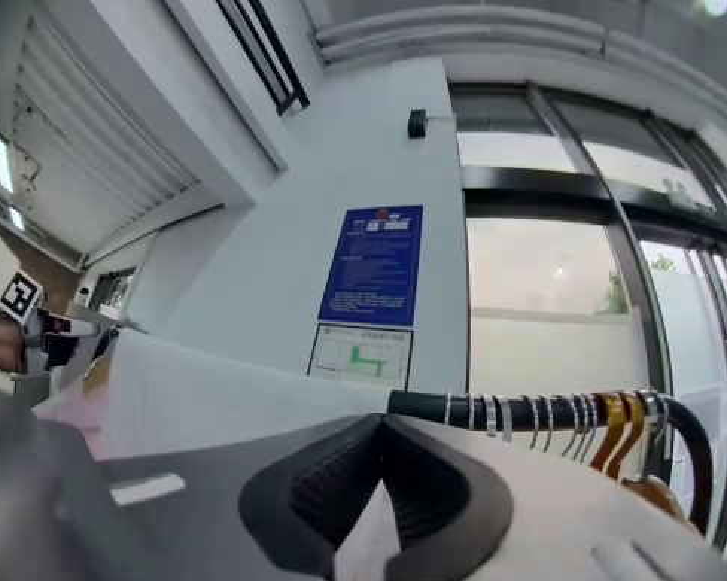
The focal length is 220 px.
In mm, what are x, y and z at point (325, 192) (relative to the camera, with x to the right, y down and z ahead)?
(-177, -443, 993)

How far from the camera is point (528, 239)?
0.989 meters

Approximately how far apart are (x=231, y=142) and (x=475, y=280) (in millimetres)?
1400

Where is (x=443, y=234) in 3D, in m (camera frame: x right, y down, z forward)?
(0.258, -0.187, 0.701)

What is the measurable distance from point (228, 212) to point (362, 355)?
1.220m

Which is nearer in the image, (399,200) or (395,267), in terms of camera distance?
(395,267)

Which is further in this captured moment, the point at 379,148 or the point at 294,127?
the point at 294,127

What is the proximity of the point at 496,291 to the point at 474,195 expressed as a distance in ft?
1.840

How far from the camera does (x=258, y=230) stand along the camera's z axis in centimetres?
104.7

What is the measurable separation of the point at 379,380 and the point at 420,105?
1.553 metres

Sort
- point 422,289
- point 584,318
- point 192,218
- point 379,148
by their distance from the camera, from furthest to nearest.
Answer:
point 192,218, point 379,148, point 584,318, point 422,289

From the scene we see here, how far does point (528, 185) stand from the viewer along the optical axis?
0.981 metres

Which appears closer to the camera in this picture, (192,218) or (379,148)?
(379,148)

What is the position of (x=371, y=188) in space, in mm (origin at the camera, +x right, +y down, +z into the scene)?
(28, -427, 905)

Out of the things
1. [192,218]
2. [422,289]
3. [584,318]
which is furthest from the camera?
[192,218]

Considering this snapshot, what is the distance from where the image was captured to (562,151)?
3.945ft

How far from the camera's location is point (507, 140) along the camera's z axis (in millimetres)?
1416

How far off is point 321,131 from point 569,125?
6.231ft

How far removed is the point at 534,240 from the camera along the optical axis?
0.975 m

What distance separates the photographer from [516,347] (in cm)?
78.7

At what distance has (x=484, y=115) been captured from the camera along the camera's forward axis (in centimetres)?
173.1

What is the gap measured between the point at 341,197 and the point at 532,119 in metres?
2.143

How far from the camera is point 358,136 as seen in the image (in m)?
1.162
